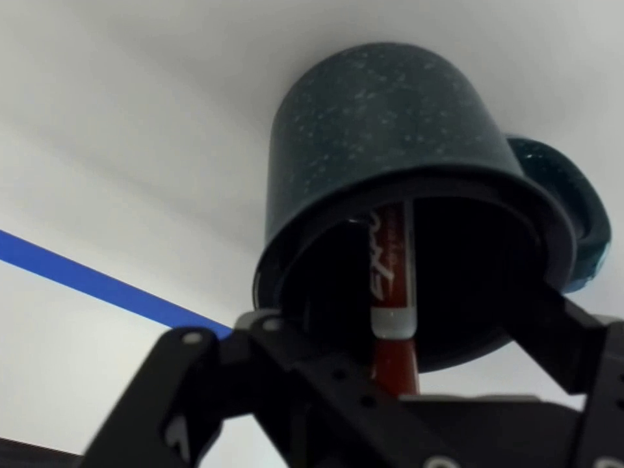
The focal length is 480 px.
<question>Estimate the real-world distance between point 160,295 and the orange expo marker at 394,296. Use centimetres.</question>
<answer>18.3</answer>
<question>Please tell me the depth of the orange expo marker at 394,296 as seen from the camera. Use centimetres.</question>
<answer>15.3</answer>
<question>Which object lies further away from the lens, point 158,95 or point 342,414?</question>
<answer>point 158,95</answer>
